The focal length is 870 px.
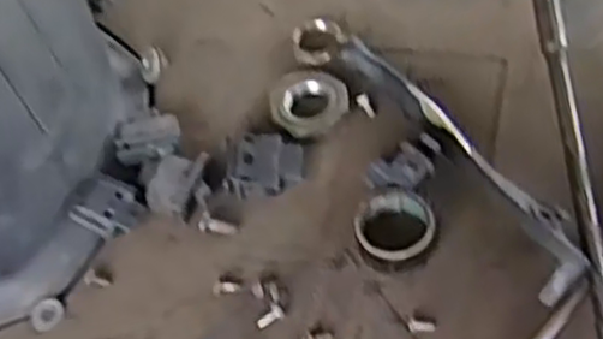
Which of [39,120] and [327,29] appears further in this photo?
[327,29]

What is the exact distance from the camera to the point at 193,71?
53.9 centimetres

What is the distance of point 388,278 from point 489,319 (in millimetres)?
52

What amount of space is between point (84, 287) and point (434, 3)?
270 mm

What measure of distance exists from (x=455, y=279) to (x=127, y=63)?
245 millimetres

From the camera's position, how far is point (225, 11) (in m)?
0.565

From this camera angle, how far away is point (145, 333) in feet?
1.433

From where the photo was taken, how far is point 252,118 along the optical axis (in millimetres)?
499

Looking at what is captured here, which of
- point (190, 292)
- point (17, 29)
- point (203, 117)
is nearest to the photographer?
point (17, 29)

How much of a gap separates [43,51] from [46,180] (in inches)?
2.68

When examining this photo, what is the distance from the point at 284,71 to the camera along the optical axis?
1.725 ft

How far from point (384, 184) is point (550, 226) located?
84mm

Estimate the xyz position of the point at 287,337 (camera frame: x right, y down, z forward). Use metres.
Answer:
(-0.007, 0.082, 0.424)

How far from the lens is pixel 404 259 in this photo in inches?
16.56

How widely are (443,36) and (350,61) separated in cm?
6.0

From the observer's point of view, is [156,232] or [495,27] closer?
[156,232]

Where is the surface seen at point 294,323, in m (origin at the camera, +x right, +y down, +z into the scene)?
(-0.003, 0.076, 0.427)

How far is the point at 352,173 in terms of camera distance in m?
0.471

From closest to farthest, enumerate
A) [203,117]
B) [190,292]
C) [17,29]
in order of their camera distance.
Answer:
[17,29]
[190,292]
[203,117]

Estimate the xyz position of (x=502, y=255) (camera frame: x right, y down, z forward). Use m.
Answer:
(0.099, 0.042, 0.432)

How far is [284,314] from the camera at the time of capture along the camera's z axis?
0.430 m

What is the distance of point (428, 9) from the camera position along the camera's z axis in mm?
534

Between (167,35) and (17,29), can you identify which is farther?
(167,35)
